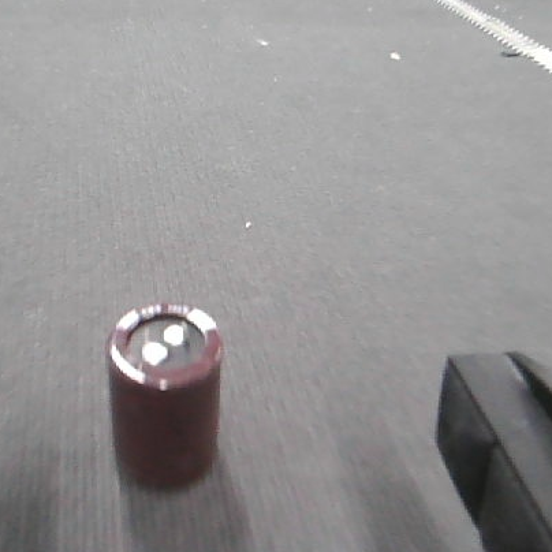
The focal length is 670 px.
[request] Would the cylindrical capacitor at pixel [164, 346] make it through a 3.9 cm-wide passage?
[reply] Yes
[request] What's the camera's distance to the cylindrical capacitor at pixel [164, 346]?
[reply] 16.2 cm
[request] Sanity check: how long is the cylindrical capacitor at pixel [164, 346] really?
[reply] 4.8 cm
